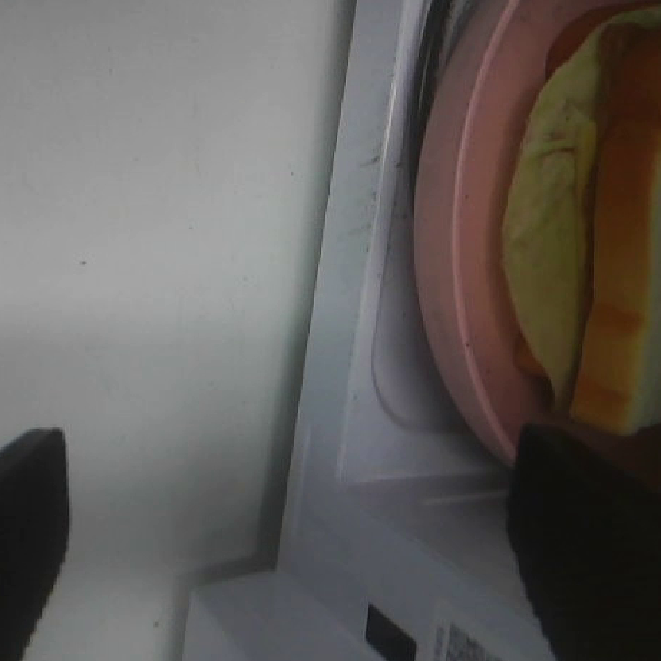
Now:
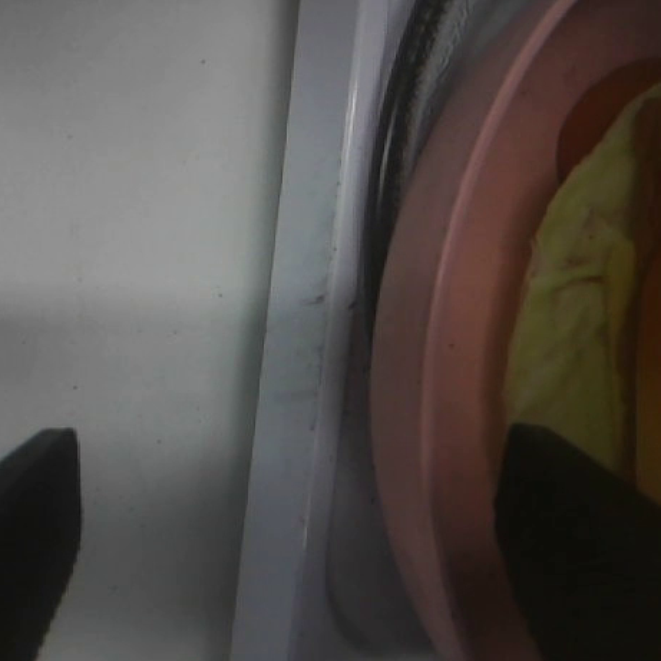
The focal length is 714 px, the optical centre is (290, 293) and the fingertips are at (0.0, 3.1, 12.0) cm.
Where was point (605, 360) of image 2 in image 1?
[574, 208]
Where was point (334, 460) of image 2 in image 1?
[381, 276]
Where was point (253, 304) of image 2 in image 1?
[318, 177]
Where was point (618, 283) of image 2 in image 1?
[584, 152]
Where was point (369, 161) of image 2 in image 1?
[414, 62]
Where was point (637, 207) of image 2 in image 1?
[599, 98]
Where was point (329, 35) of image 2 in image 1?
out of view
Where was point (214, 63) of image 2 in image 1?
out of view
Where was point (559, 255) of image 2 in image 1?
[545, 130]
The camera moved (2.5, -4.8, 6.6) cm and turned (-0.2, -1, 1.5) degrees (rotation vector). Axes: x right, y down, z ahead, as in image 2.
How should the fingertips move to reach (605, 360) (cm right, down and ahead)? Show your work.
Match in image 1: (574, 208)
Lens distortion: small
With the camera's turn undone = (574, 208) rotated by (0.2, 1, -1.5) degrees = (586, 197)
Disparity in y = 197 − 360 = -163 px
Pixels from centre = 197 − 293 = -96 px
Depth = (focal length × move down − pixels from centre × move ahead) ÷ disparity = (714 × (-4.8) − (-96) × 6.6) ÷ (-163) = (-3427.2 − (-633.6)) ÷ (-163) = -2793.6 ÷ (-163) = 17.1 cm
Right of the camera = (x − centre x) × depth ÷ focal length = (605 − 290) × 17.1 ÷ 714 = 7.5 cm
Down from the camera = (y − centre y) × depth ÷ focal length = (360 − 293) × 17.1 ÷ 714 = 1.6 cm
Offset = (right, down, depth) − fingertips = (7.5, 1.6, 17.1) − (0.0, 3.1, 12.0) = (7.5, -1.5, 5.1) cm
Would the fingertips close on that exact spot? no
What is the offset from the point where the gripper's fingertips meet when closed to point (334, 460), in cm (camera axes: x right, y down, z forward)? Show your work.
Match in image 1: (381, 276)
Lens distortion: small
With the camera's turn undone = (381, 276) rotated by (0.2, 1, -1.5) degrees = (393, 271)
Disparity in y = 271 − 460 = -189 px
Pixels from centre = 271 − 293 = -22 px
Depth = (focal length × move down − pixels from centre × move ahead) ÷ disparity = (714 × (-4.8) − (-22) × 6.6) ÷ (-189) = (-3427.2 − (-145.2)) ÷ (-189) = -3282 ÷ (-189) = 17.4 cm
Right of the camera = (x − centre x) × depth ÷ focal length = (334 − 290) × 17.4 ÷ 714 = 1.1 cm
Down from the camera = (y − centre y) × depth ÷ focal length = (460 − 293) × 17.4 ÷ 714 = 4.1 cm
Offset = (right, down, depth) − fingertips = (1.1, 4.1, 17.4) − (0.0, 3.1, 12.0) = (1.1, 1.0, 5.4) cm
Would the fingertips close on that exact spot? no
